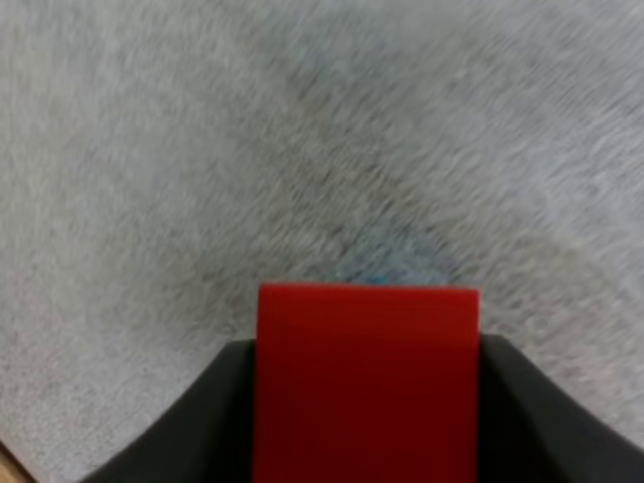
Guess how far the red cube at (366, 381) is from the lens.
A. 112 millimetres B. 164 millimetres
A.
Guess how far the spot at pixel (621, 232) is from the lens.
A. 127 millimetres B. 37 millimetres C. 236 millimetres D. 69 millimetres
C.
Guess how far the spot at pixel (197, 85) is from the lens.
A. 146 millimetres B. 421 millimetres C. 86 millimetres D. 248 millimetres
D.
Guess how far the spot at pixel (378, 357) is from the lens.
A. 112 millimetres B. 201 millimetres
A.
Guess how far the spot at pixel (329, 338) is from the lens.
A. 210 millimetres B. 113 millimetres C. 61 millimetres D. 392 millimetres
B.
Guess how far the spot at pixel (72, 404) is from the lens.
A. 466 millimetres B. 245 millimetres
B.
